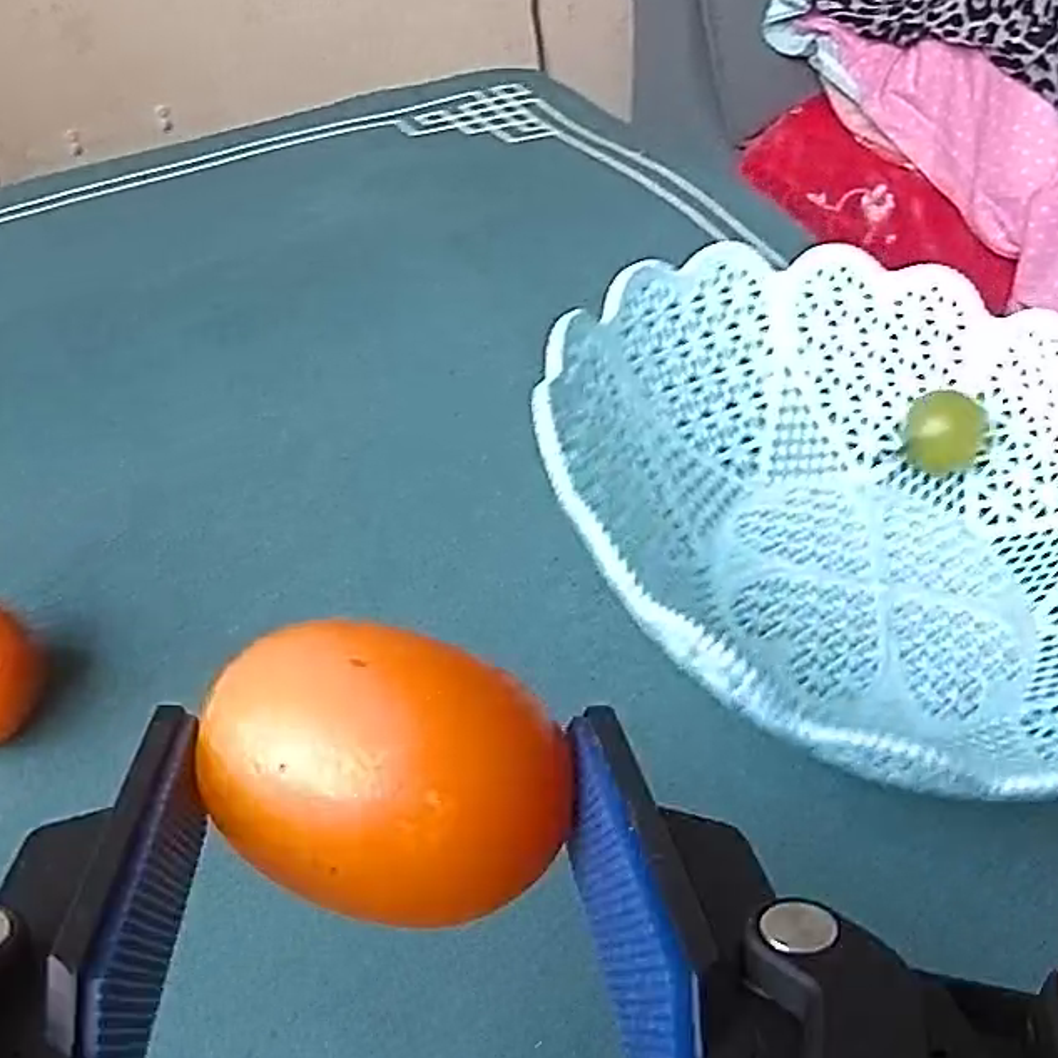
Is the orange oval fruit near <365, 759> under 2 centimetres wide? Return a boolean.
False

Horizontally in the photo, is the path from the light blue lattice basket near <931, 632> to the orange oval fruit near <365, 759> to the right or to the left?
Left

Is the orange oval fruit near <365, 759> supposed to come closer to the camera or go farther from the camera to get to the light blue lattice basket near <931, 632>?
Farther

